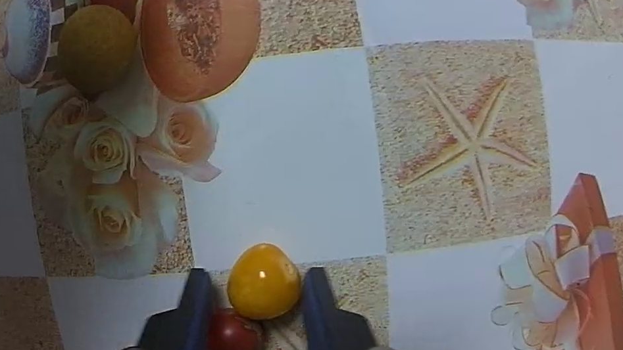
I need the image direction: is the red cherry tomato seen at x=233, y=341 up or down from the yellow tomato seen at x=262, y=282 in this shot?
down
Is the yellow tomato seen at x=262, y=282 under 2 inches across? True or false?
true
